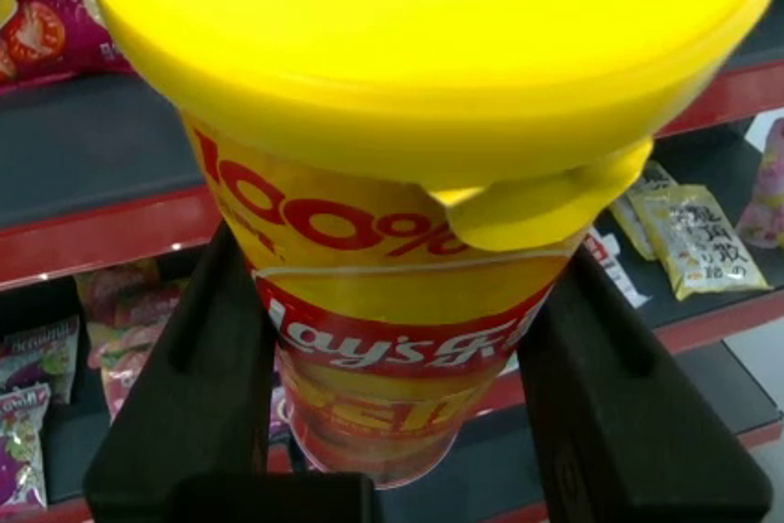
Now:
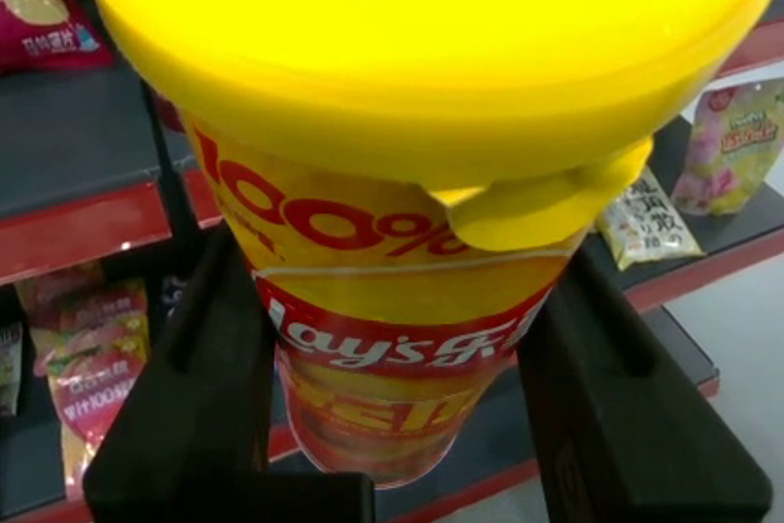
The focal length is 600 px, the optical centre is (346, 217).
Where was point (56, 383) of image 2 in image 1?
[108, 376]
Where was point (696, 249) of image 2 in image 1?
[762, 282]
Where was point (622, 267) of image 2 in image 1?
[680, 297]
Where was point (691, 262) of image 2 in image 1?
[756, 296]
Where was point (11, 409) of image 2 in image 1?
[65, 398]
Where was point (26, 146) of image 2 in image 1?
[98, 144]
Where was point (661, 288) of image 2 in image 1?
[722, 321]
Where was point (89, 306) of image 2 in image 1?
[143, 303]
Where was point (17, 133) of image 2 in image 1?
[90, 132]
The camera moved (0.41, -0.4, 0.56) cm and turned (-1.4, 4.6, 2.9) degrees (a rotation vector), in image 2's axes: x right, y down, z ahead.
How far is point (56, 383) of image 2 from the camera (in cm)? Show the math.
In image 1: (108, 376)
Lens distortion: small
Corrected for the turn = (108, 376) rotated by (1.4, -4.6, -2.9) degrees = (60, 379)
Shift in x = 60 - 56 = 4 px, too small to triangulate
Estimated depth ≈ 70.9 cm
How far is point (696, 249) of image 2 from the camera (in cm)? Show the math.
In image 1: (762, 282)
Lens distortion: small
Corrected for the turn = (762, 282) rotated by (1.4, -4.6, -2.9) degrees = (696, 245)
Shift in y = 245 - 249 = -4 px, too small to triangulate
Estimated depth ≈ 86.6 cm
